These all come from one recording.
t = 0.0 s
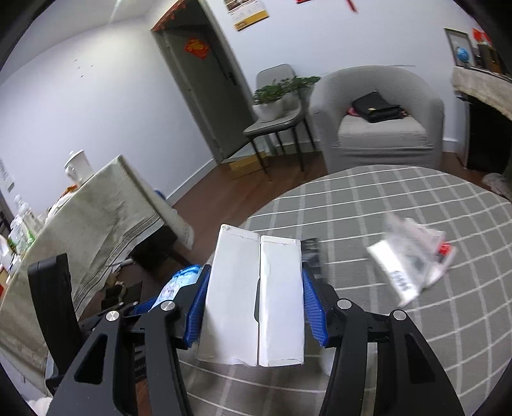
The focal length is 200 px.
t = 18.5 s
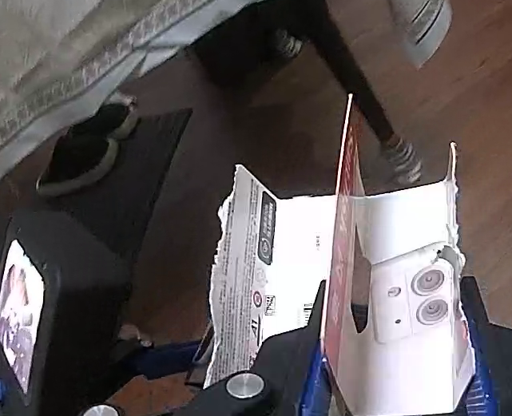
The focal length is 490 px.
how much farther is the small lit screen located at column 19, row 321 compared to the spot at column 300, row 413 About 3.2 in further away.
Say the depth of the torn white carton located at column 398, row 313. It's about 5.1 in away.
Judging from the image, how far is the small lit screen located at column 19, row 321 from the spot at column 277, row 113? approx 37.5 in
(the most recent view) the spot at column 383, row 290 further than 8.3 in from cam no
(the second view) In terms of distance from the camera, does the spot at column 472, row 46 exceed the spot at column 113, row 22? yes
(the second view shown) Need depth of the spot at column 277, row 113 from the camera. Depth: 42.2 in.
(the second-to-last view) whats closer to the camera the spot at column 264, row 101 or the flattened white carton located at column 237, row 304 That would be the flattened white carton located at column 237, row 304.
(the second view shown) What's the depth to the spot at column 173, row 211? About 40.3 in.
